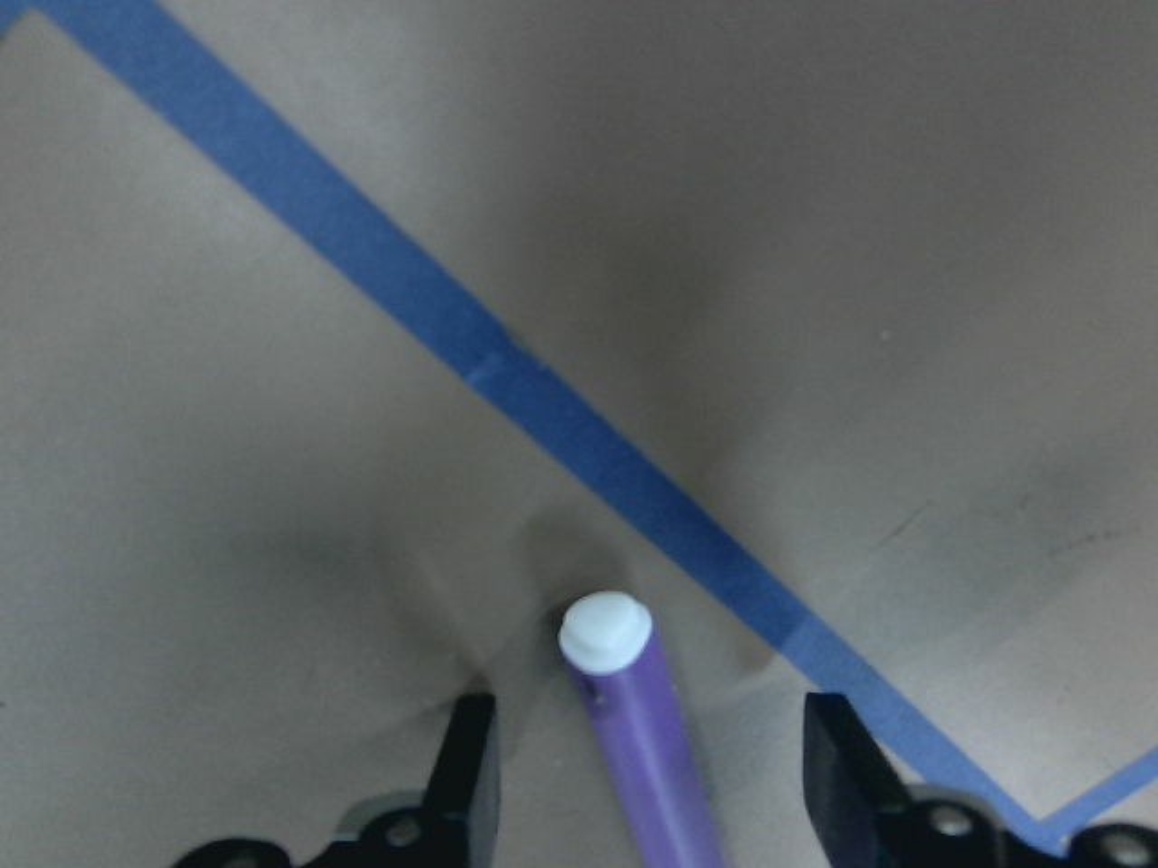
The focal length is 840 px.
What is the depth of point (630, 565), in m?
0.140
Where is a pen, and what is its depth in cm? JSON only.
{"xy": [635, 726], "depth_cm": 13.7}
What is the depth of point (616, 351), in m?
0.121
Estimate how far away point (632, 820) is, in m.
0.153
